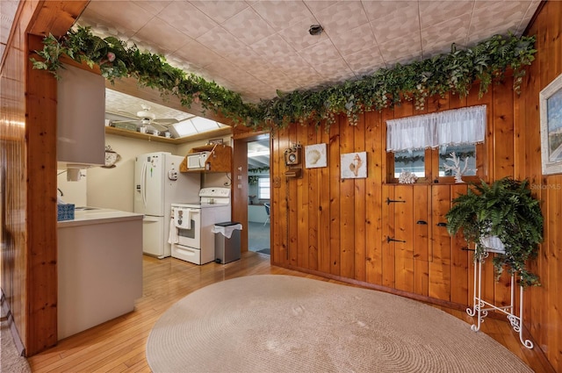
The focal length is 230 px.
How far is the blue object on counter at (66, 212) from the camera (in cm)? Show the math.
Opposite edges: (66, 203), (66, 220)
Real size ≈ 15.4 cm
Size in pixels = 220 − 203 = 17 px
Distance from the camera = focal length × real size ÷ size in pixels = 230 × 15.4 ÷ 17 = 208.4 cm
